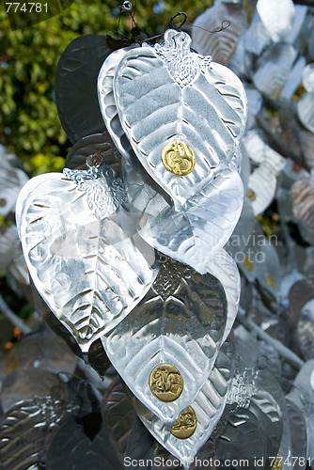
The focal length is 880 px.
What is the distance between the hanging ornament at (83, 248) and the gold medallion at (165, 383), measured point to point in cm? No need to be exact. 10 cm
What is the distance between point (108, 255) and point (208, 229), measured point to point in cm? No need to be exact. 7 cm
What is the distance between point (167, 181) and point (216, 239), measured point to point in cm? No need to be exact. 4 cm
